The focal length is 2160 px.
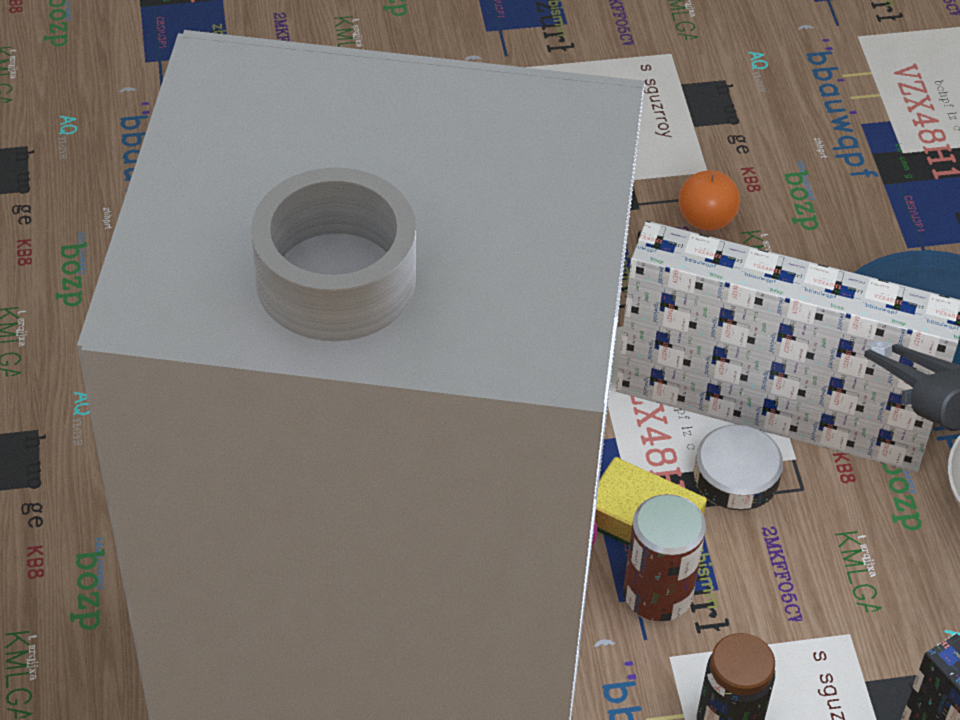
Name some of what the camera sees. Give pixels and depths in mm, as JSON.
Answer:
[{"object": "jar", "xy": [737, 679], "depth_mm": 1858}, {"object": "box", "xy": [778, 343], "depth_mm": 2060}]

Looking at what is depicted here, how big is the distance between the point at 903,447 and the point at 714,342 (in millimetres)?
217

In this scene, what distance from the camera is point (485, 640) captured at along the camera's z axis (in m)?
1.48

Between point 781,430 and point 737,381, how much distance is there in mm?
78

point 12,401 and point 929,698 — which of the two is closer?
point 929,698

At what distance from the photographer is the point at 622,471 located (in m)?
2.09

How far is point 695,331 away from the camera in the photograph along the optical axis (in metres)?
2.08

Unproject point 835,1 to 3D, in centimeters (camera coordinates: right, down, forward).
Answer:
(42.4, -42.8, 257.4)

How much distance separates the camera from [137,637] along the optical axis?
154.2 cm

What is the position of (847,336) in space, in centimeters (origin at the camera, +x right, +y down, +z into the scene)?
(34.4, -2.2, 202.2)

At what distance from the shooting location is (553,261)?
1.34 meters

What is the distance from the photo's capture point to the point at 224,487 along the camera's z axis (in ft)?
4.53

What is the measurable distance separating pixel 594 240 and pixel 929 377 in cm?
54.5

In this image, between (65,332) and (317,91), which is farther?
(65,332)

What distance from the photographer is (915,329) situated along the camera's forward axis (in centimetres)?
198.8

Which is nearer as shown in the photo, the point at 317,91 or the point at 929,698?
the point at 317,91

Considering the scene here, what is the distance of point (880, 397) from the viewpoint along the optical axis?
6.798ft

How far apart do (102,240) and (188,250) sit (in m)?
0.99
